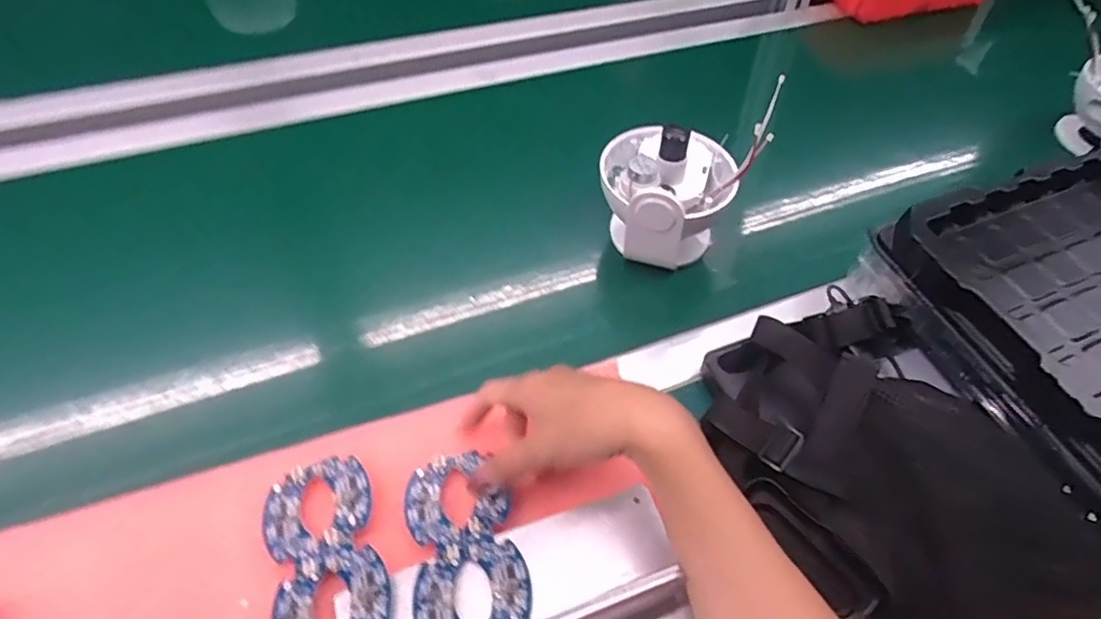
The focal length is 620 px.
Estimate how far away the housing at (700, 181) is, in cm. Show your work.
Edges: (598, 167), (778, 101)
Actual size ≈ 16.8 cm
Apparent size = √((778 − 598)² + (167 − 101)²) = 192 px
Distance = focal length × actual size / apparent size = 620 × 16.8 / 192 = 54.2 cm
